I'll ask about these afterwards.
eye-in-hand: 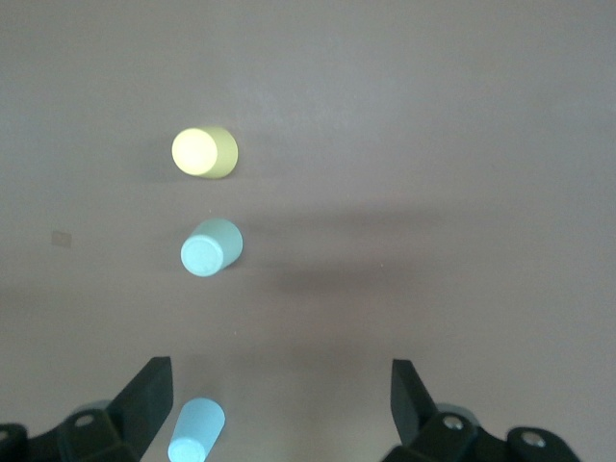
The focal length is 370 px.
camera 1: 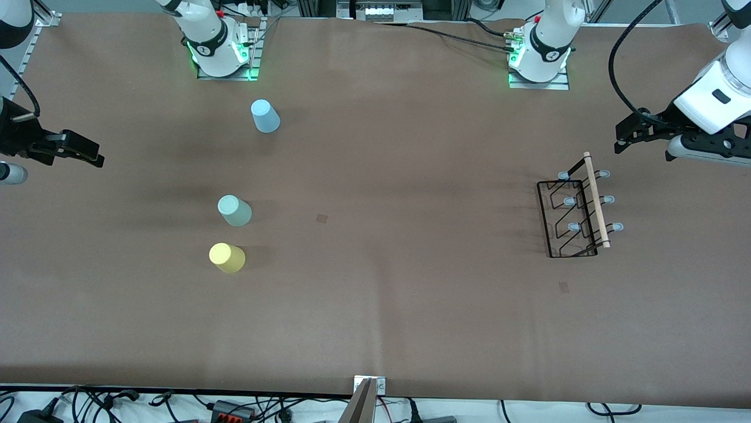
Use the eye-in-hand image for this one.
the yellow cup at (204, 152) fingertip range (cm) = 35.5
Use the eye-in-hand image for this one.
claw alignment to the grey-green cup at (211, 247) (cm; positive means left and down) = +11.4, -0.3
